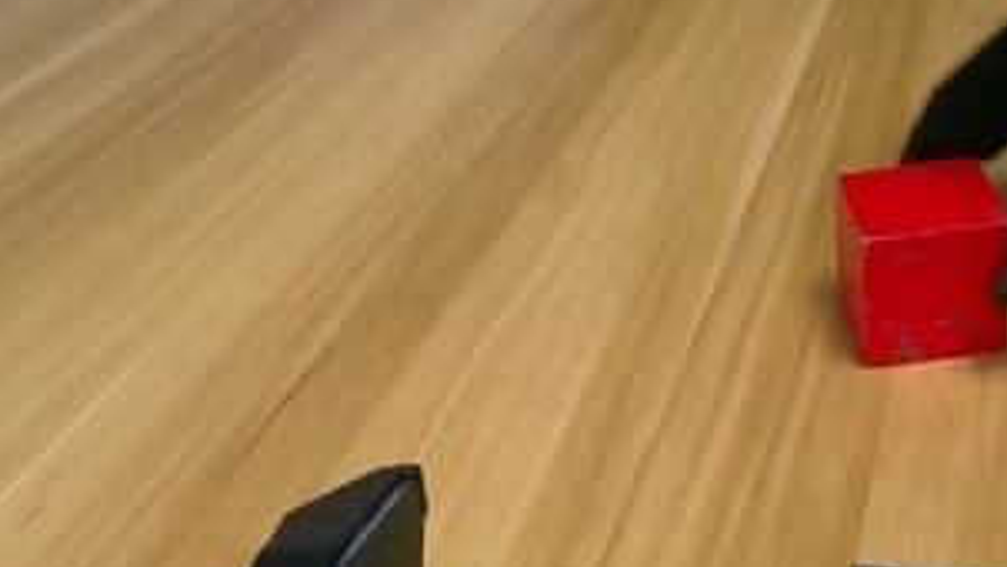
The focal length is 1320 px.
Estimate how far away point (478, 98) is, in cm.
53.9
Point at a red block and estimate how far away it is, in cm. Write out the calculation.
Location: (928, 261)
Opposite edges: (920, 166), (937, 358)
Apparent size = sqrt((937 - 920)^2 + (358 - 166)^2) = 193 px
Real size: about 5.3 cm
Distance from the camera = focal length * real size / apparent size = 1320 * 5.3 / 193 = 36.2 cm
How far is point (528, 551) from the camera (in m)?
0.31
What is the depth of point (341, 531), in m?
0.10
